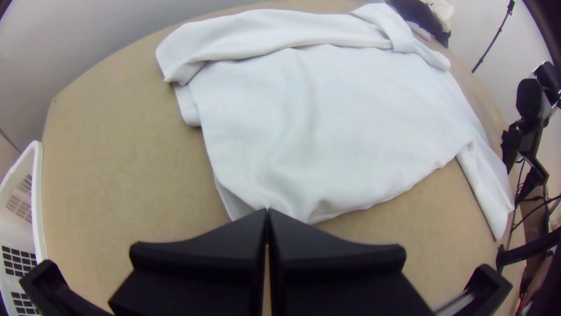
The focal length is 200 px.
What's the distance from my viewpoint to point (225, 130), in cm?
18.3 centimetres
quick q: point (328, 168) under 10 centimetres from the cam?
no
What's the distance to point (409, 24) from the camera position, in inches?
16.2 inches
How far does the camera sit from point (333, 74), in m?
0.228 metres
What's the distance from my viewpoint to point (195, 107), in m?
0.203 metres
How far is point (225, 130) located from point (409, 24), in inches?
27.1 inches
